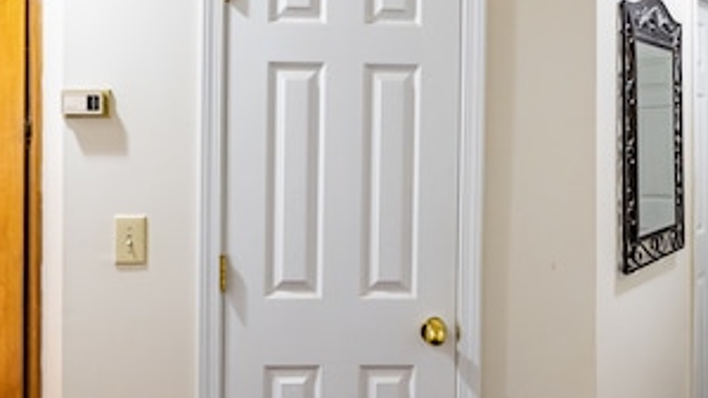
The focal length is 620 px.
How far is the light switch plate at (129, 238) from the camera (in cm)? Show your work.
Opposite edges: (130, 214), (131, 267)
Actual span ~ 13.3 cm
Span in the image = sqrt((131 - 130)**2 + (267 - 214)**2) = 53 px
Distance from the camera = focal length * actual span / span in the image = 620 * 13.3 / 53 = 155.6 cm
